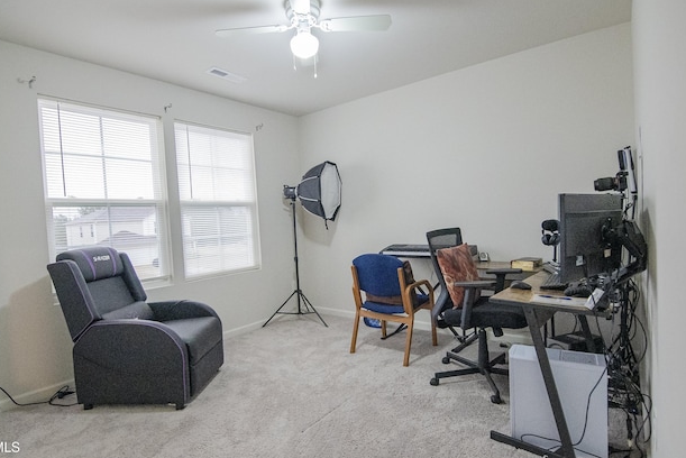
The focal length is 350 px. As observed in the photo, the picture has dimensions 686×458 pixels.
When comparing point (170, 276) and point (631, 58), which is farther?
point (170, 276)

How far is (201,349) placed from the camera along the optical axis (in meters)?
2.57

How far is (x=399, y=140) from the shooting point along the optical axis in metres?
3.96

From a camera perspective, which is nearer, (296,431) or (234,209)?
(296,431)

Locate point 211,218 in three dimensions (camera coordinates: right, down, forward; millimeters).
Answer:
(-1493, -122, 3935)

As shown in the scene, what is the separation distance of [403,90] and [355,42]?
1.24m

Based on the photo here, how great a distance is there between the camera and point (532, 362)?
1851 millimetres

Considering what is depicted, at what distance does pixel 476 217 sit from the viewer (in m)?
3.47

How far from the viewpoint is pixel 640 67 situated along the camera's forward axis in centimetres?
193

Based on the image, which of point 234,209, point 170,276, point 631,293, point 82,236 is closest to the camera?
point 631,293

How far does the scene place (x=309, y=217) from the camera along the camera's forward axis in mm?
4870

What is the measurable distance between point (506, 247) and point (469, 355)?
1.06 metres

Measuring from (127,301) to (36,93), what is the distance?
1.77m

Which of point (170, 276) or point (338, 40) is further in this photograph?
point (170, 276)

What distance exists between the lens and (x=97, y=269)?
8.93 feet

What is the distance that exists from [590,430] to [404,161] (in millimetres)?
2875

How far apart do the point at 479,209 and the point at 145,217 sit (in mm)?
3291

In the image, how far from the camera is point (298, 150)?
4.92 meters

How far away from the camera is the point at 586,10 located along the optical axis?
248cm

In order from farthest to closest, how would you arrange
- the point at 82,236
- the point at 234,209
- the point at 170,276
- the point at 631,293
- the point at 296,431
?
1. the point at 234,209
2. the point at 170,276
3. the point at 82,236
4. the point at 631,293
5. the point at 296,431

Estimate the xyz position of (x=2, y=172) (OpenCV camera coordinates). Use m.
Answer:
(-2.50, -0.42, 2.54)

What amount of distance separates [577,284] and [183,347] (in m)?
2.48

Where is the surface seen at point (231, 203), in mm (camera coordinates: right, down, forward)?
(-1323, -301, 4123)
